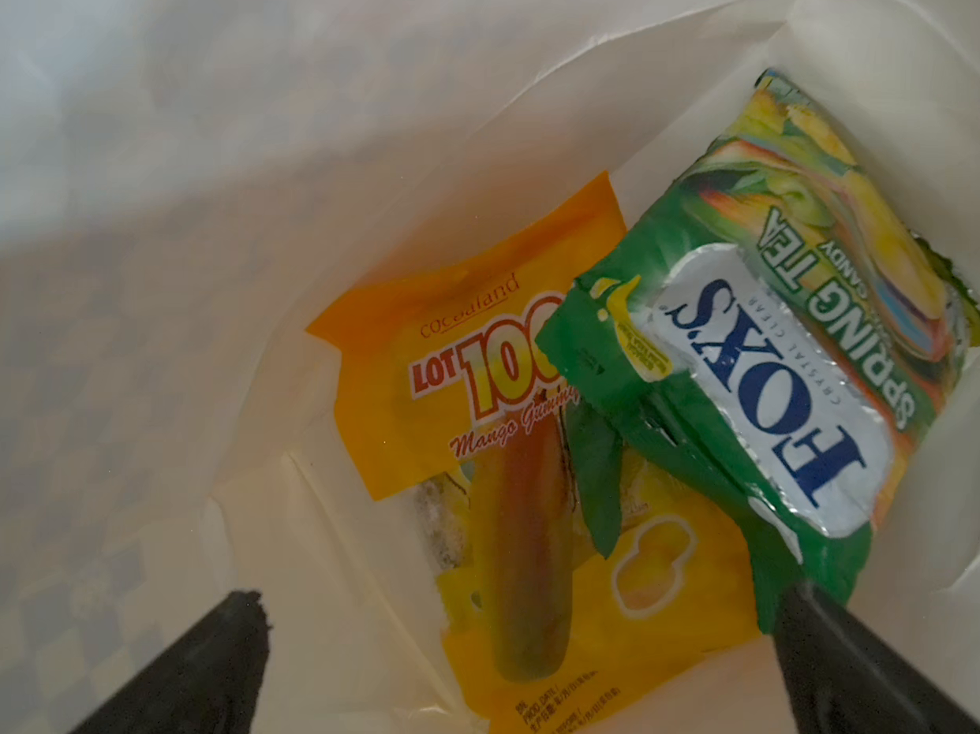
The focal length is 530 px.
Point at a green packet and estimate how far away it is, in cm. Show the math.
Location: (770, 329)
Endpoints: (617, 246), (892, 495)
Apparent size = sqrt((892 - 617)^2 + (495 - 246)^2) = 371 px
Physical size: about 10.4 cm
Depth = focal length * physical size / apparent size = 530 * 10.4 / 371 = 14.9 cm
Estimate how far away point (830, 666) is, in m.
0.081
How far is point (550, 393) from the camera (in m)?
0.182
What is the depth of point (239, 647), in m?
0.088
